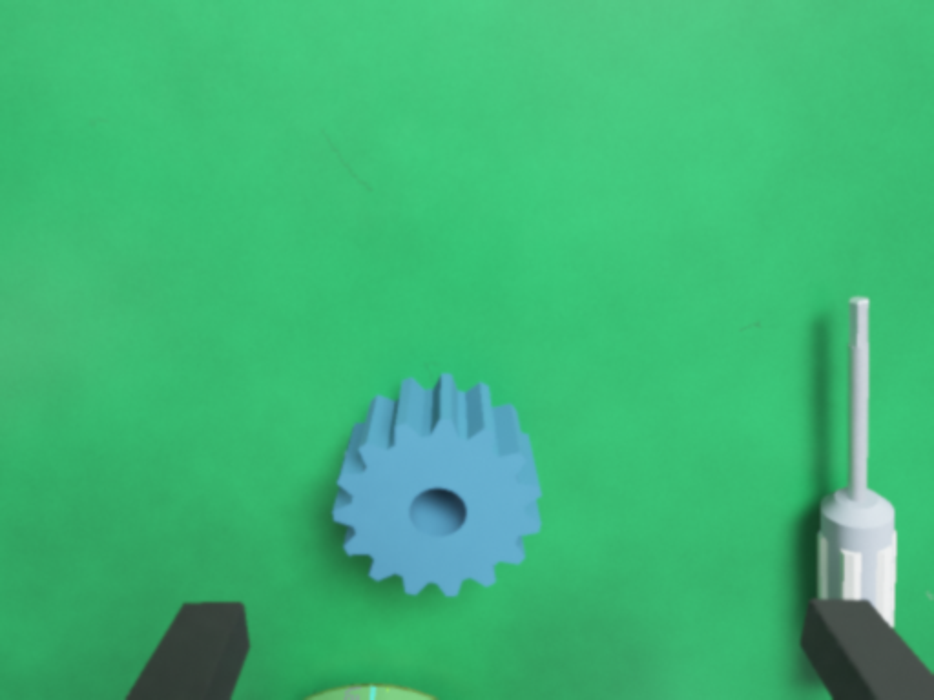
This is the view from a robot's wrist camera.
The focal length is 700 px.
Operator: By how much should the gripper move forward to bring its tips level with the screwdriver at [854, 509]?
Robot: approximately 4.8 centimeters
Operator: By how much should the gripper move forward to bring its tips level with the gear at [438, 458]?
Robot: approximately 3.6 centimeters
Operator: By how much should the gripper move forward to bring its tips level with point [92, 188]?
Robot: approximately 5.7 centimeters
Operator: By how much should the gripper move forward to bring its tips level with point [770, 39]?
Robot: approximately 5.9 centimeters
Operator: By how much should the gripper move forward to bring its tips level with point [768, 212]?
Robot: approximately 5.9 centimeters
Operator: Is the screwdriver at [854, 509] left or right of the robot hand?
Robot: right
